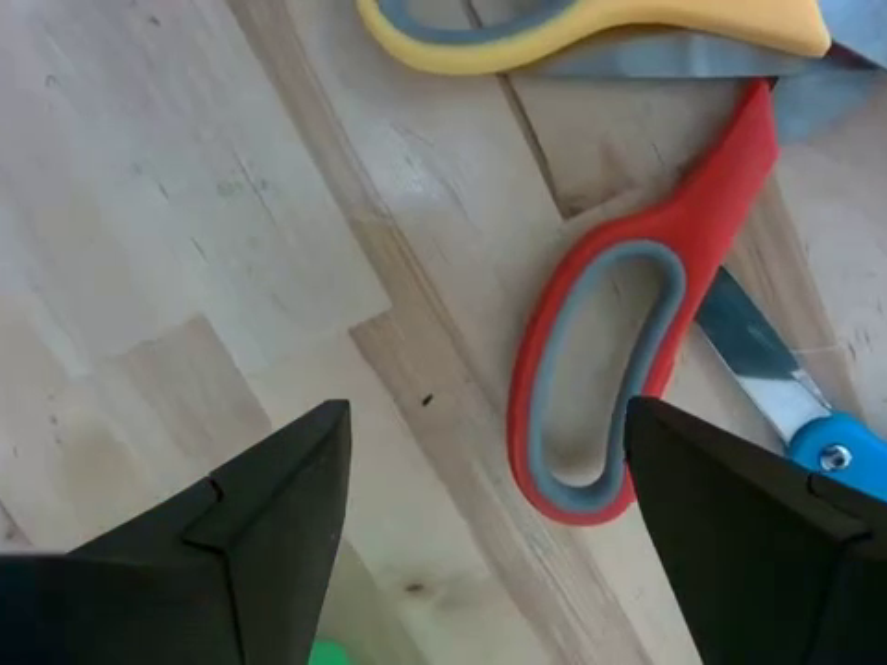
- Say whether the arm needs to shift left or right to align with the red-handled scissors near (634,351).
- Right.
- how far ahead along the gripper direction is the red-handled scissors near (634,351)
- Around 3cm.
